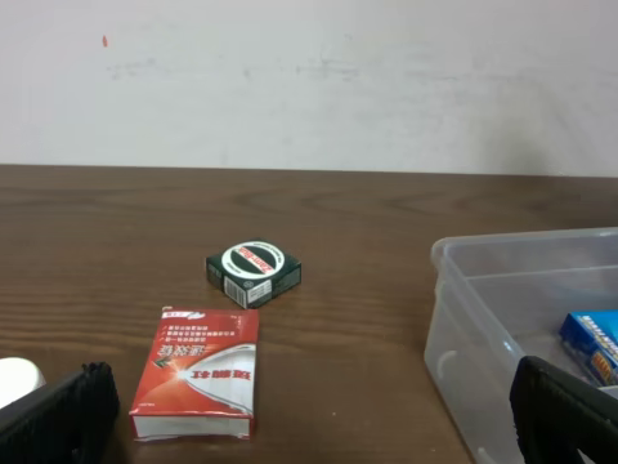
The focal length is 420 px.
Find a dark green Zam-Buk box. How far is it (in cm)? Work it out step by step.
Pixel: (254, 271)
Opposite edges: (219, 288), (290, 256)
Apparent size = √((290 − 219)² + (288 − 256)²) = 78 px
True size ≈ 6.8 cm
Depth = focal length × true size ÷ apparent size = 420 × 6.8 ÷ 78 = 36.6 cm
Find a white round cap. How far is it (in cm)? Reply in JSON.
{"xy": [8, 378], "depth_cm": 16.4}
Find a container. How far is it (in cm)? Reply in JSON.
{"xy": [516, 277], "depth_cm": 31.0}
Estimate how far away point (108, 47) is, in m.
0.526
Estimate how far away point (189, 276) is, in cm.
39.6
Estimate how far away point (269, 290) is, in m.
0.362
